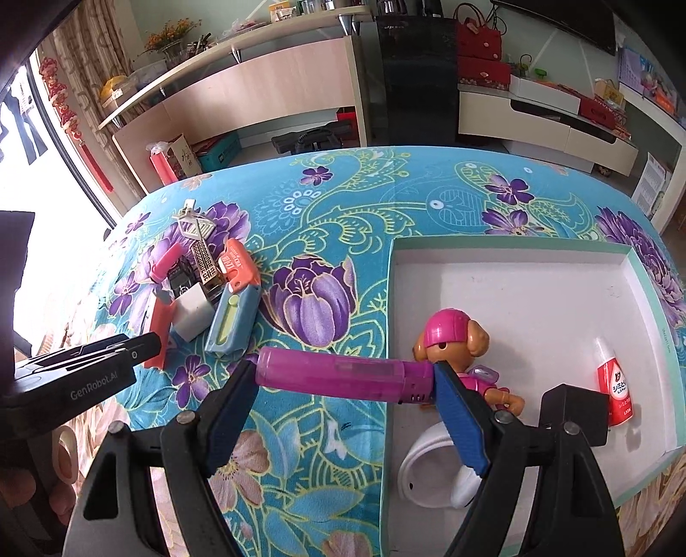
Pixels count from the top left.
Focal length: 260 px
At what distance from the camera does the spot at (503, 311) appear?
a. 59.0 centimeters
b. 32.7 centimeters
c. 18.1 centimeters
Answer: c
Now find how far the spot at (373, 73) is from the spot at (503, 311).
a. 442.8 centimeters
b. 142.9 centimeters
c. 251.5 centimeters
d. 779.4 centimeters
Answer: b
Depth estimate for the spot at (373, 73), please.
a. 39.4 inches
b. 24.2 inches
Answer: a
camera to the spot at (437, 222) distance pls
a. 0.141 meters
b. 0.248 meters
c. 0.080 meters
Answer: b
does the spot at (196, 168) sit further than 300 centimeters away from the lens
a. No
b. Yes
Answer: a
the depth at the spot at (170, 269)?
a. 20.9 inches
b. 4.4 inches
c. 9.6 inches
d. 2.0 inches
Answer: c
